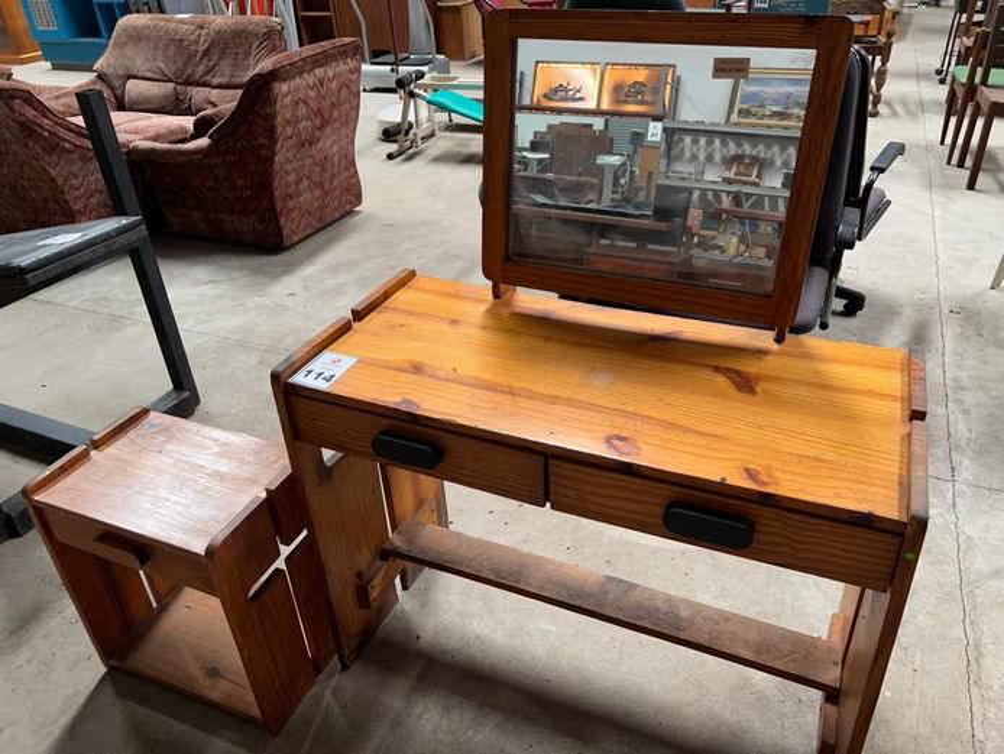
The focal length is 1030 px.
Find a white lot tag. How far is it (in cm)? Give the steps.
Position in the image: (323, 369)
Edge pixels: (292, 382), (355, 358)
Size in pixels = √((355 − 292)² + (382 − 358)²) = 67 px
Real size ≈ 10.4 cm
Distance from the camera = focal length × real size ÷ size in pixels = 1030 × 10.4 ÷ 67 = 159.9 cm
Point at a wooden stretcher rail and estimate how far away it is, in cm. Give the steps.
Position in the image: (621, 605)
Edge pixels: (395, 536), (838, 670)
Size in pixels = √((838 − 395)² + (670 − 536)²) = 463 px
Real size ≈ 81.0 cm
Distance from the camera = focal length × real size ÷ size in pixels = 1030 × 81.0 ÷ 463 = 180.2 cm
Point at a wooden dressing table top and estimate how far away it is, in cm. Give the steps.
Position in the image: (645, 394)
Edge pixels: (329, 346), (906, 442)
Size in pixels = √((906 − 329)² + (442 − 346)²) = 585 px
Real size ≈ 86.4 cm
Distance from the camera = focal length × real size ÷ size in pixels = 1030 × 86.4 ÷ 585 = 152.1 cm
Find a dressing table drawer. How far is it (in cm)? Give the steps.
Position in the image: (725, 523)
Edge pixels: (551, 482), (893, 563)
Size in pixels = √((893 − 551)² + (563 − 482)²) = 351 px
Real size ≈ 46.7 cm
Distance from the camera = focal length × real size ÷ size in pixels = 1030 × 46.7 ÷ 351 = 137.0 cm
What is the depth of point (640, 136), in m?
1.528
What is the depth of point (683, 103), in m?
1.492
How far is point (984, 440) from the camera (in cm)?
256.9
